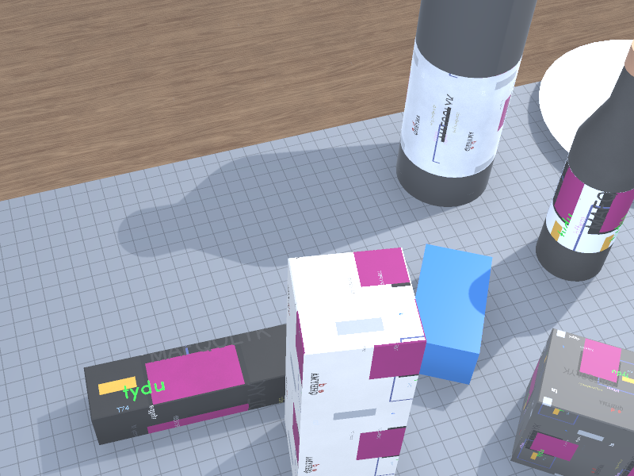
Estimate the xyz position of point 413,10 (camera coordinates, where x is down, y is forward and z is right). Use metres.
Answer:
(-0.591, 2.382, 0.251)

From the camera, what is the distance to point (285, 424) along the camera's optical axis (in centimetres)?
69.1

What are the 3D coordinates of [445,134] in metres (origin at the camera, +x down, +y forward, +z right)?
(-0.087, 0.771, 0.109)

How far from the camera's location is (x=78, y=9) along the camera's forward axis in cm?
233.5

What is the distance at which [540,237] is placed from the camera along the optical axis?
796 millimetres

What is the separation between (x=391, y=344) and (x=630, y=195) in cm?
30.4

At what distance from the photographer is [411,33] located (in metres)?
2.323

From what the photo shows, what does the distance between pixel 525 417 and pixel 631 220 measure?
0.878 ft

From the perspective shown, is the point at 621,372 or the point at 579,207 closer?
the point at 621,372

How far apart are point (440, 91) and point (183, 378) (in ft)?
1.001

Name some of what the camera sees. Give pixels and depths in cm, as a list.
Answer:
- block (452, 311): 71.2 cm

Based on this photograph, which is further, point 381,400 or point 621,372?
point 621,372

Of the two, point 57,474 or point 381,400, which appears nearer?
point 381,400

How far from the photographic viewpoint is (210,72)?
2.201 m

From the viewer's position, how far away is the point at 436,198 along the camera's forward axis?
0.834 m

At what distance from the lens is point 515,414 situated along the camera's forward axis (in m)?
0.709

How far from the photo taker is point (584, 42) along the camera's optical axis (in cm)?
232.6

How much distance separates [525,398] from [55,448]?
0.357 meters
